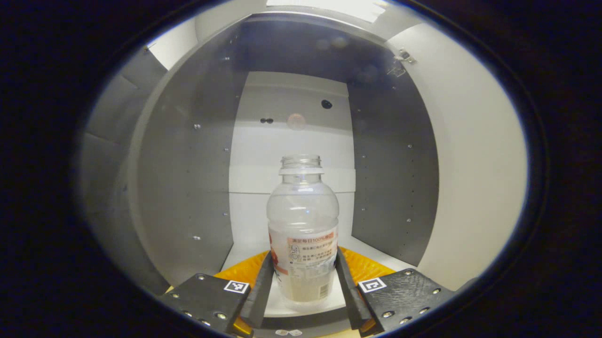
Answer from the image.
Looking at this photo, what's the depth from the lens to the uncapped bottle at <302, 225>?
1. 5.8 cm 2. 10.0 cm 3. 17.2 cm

2

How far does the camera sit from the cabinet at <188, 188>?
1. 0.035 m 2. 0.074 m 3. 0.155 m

3

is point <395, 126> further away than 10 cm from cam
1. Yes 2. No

1

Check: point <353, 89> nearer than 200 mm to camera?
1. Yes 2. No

2

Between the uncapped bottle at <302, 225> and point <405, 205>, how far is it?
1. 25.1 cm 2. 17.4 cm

1

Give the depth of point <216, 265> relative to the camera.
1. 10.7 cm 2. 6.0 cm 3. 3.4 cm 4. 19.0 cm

4

